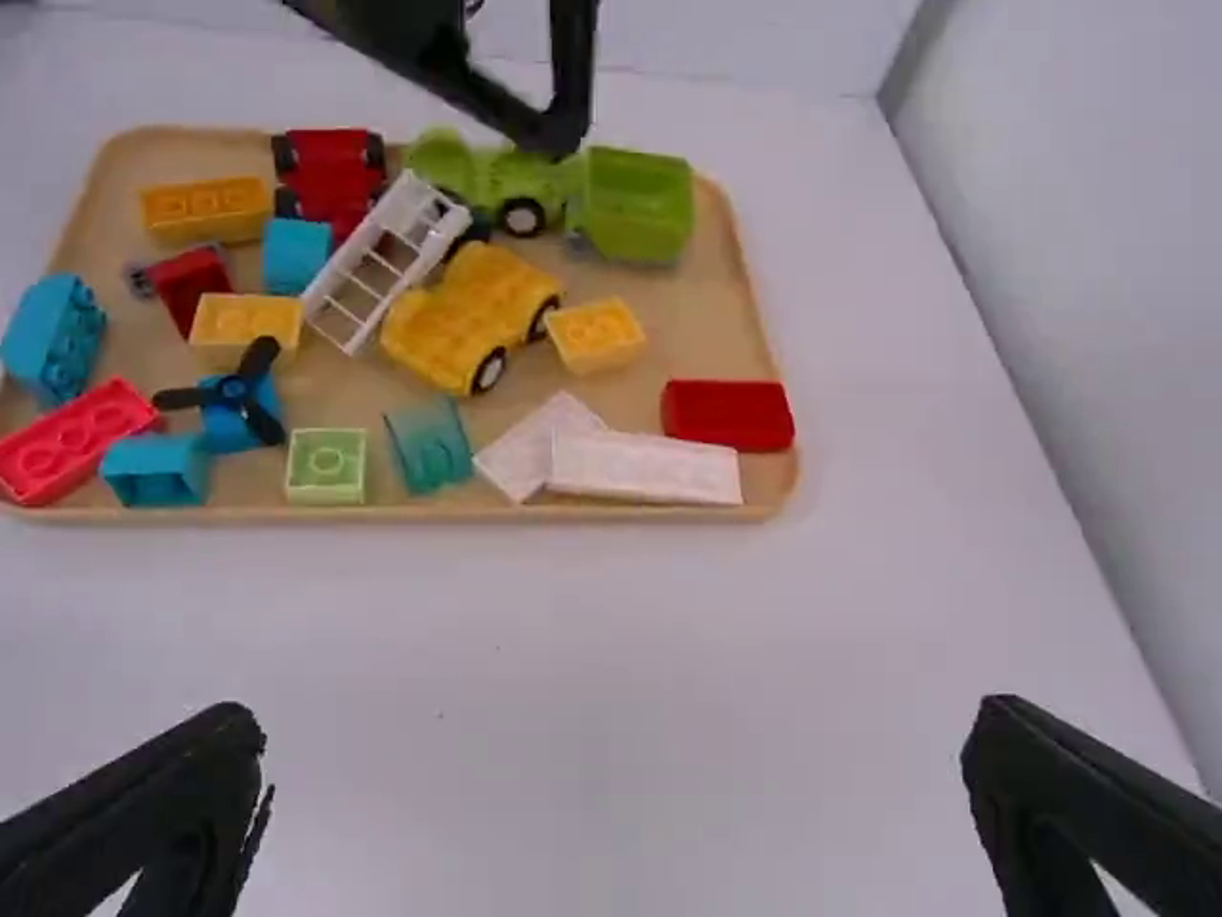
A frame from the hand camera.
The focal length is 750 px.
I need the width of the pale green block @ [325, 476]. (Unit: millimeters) 34 mm, roughly.
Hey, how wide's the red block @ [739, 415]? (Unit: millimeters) That'd be about 35 mm.
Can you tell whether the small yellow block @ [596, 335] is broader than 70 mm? No.
